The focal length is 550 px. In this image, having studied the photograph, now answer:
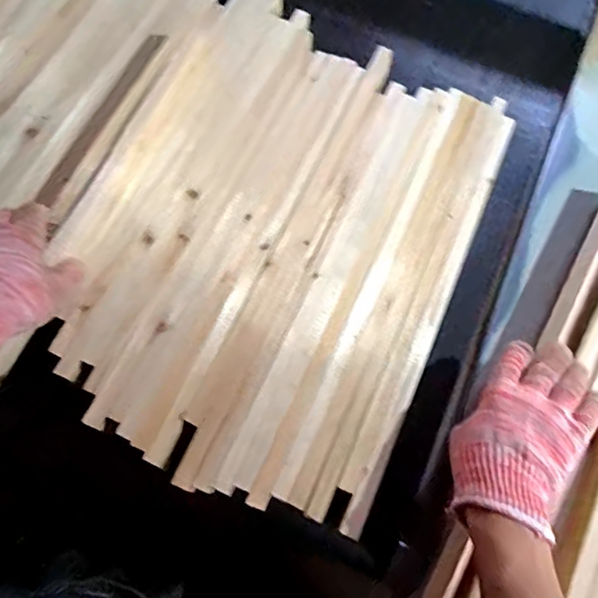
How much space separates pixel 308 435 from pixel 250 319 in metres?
0.13

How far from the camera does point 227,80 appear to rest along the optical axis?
649 millimetres

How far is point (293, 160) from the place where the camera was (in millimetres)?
612

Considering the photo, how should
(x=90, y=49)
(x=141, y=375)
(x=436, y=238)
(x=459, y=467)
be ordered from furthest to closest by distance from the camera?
1. (x=90, y=49)
2. (x=436, y=238)
3. (x=141, y=375)
4. (x=459, y=467)

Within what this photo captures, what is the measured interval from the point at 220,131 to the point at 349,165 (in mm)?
151

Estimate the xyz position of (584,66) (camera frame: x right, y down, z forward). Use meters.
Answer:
(0.363, -0.296, 0.702)

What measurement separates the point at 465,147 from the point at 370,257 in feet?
0.59

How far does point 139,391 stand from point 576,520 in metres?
0.41

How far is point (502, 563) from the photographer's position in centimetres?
38.7

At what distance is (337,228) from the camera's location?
0.59m

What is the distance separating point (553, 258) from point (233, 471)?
0.41 meters

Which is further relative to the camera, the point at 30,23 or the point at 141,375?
the point at 30,23

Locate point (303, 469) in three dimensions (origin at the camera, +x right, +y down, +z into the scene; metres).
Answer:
(0.004, 0.154, 0.499)

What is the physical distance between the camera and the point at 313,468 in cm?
49.9

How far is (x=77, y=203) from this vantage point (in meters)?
0.55

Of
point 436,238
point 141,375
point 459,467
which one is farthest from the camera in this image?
point 436,238

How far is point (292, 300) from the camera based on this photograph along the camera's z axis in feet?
1.82

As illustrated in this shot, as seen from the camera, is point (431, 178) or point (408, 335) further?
point (431, 178)

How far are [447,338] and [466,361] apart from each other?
0.03 meters

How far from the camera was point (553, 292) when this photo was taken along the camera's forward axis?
58.7cm

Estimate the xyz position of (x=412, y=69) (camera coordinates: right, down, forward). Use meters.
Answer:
(0.142, -0.288, 0.690)

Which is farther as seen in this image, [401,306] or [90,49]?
[90,49]

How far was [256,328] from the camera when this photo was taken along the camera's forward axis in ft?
1.79
